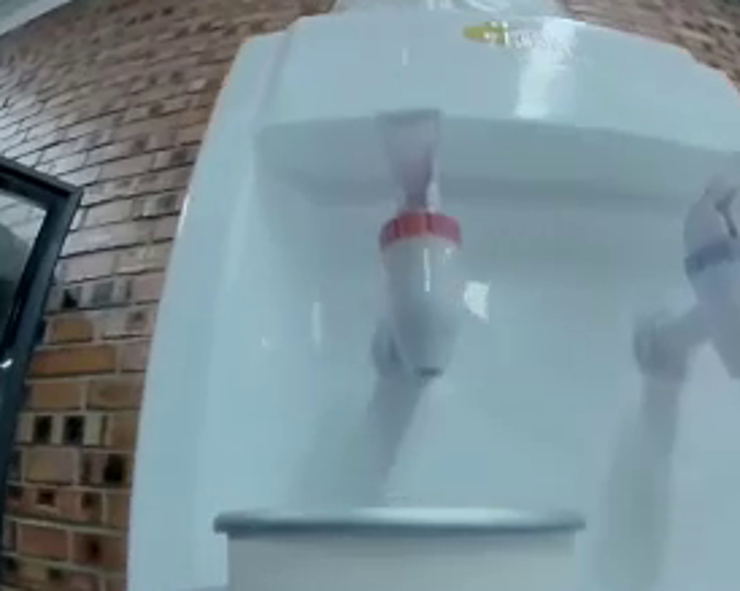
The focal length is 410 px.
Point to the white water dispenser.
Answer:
[487,398]

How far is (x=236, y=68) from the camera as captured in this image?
0.207m

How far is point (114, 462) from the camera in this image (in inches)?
20.47

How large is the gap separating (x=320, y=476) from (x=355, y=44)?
0.668 ft

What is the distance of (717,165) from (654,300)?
3.07 inches

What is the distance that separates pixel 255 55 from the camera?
210 millimetres

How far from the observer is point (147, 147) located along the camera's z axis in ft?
2.690

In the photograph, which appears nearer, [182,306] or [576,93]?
[182,306]

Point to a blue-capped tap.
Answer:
[706,300]

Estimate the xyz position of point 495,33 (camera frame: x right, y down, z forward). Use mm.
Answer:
(62, -141, 202)

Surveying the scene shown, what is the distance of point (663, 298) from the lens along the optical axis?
6.25 inches

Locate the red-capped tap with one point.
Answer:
(414, 273)

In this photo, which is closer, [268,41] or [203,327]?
[203,327]

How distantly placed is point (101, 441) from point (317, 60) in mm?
603

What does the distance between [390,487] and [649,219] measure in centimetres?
17.3

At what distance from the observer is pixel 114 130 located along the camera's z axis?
34.21 inches

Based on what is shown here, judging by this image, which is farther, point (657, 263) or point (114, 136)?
point (114, 136)

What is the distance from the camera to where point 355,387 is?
0.500 ft

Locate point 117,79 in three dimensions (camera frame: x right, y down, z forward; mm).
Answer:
(-650, -589, 981)

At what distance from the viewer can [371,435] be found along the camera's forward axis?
0.472 ft
